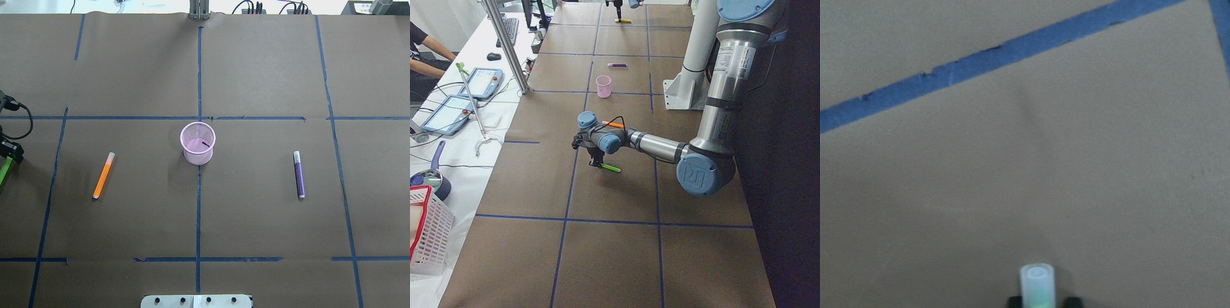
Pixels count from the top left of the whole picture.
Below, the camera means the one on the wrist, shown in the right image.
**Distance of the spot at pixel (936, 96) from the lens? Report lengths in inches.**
5.5 in

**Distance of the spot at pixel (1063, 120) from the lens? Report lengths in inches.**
5.5 in

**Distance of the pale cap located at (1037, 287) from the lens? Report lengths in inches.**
5.6 in

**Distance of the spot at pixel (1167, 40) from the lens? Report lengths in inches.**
5.4 in

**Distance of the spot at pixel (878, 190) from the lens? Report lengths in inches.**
5.7 in

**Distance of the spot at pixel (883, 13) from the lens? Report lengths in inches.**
5.3 in

